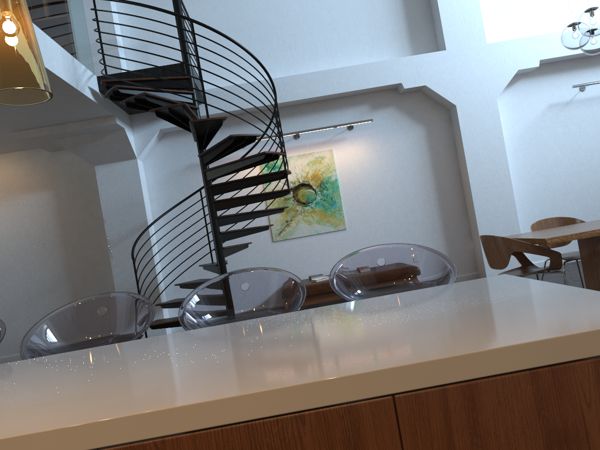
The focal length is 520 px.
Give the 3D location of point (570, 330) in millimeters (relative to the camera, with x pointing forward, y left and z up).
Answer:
(1015, -528, -206)

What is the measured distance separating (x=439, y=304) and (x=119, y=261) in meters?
6.47

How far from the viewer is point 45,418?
1.03 meters

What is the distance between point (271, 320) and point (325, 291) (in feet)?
16.5

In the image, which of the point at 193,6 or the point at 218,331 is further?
the point at 193,6

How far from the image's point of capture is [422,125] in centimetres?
774

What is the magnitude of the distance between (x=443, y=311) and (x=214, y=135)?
462cm

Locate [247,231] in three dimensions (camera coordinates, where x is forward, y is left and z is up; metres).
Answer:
(6.55, 0.66, -0.08)

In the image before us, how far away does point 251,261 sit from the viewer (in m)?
7.62

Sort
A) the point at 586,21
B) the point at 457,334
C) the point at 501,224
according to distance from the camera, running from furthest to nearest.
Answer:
1. the point at 501,224
2. the point at 586,21
3. the point at 457,334

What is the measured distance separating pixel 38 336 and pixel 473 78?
6897 mm

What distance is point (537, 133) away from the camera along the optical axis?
778cm

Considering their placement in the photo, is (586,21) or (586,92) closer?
(586,21)

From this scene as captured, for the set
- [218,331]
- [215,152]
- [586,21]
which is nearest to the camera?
[218,331]

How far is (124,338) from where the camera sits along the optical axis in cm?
227

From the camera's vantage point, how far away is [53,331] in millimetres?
2224

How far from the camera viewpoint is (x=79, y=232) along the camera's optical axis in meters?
7.56

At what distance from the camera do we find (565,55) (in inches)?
296

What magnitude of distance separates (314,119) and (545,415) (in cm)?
698

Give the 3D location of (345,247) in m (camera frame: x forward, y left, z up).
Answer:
(7.67, -0.68, -0.33)

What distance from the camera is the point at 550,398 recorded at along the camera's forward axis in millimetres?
986

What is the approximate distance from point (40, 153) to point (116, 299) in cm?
615
